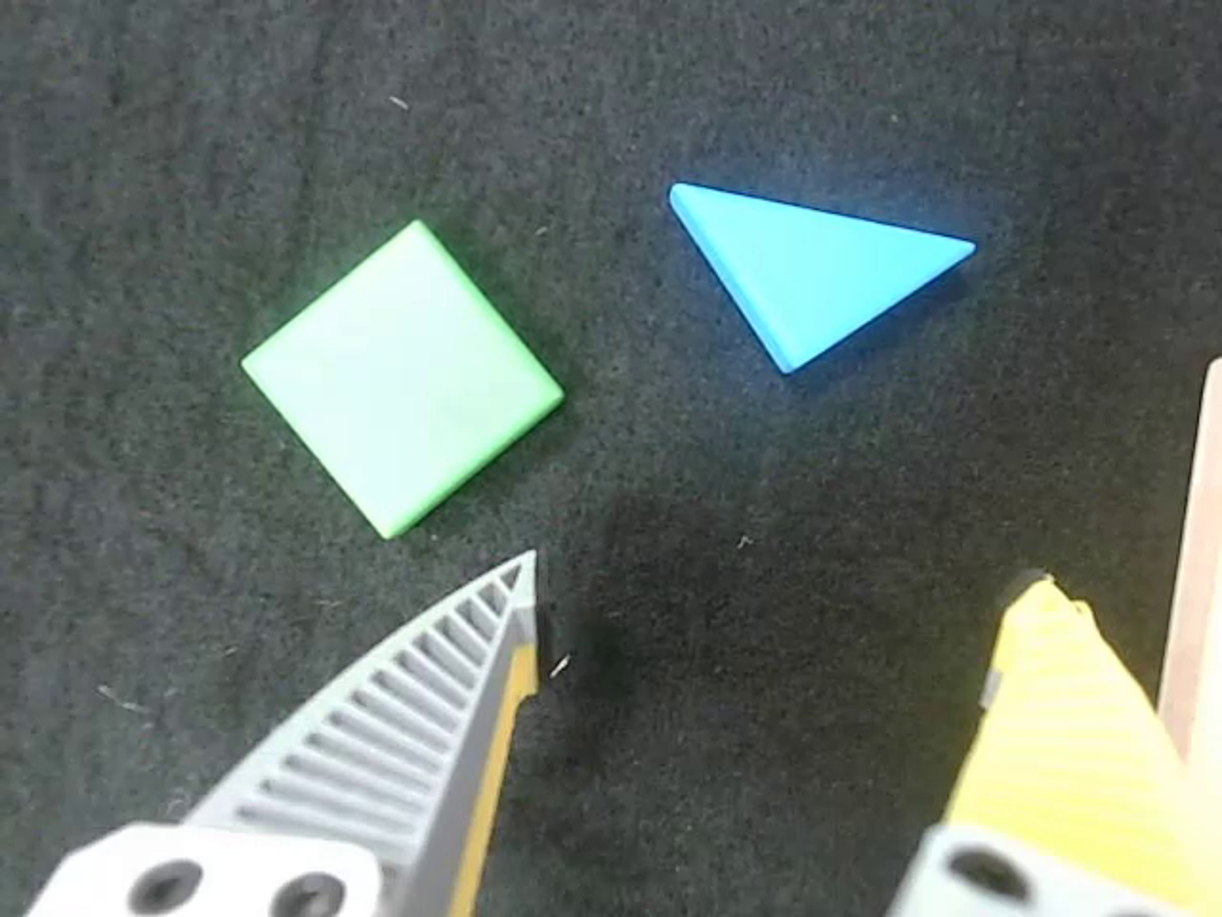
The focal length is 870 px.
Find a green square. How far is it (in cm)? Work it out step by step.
Pixel: (403, 375)
Endpoints: (329, 290), (478, 471)
Span in the image = √((478 − 329)² + (471 − 290)²) = 234 px
Actual span ≈ 3.6 cm
Distance = focal length × actual span ÷ span in the image = 870 × 3.6 ÷ 234 = 13.4 cm
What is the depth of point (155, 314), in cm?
14.1
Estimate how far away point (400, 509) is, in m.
0.131
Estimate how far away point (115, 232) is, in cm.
14.1
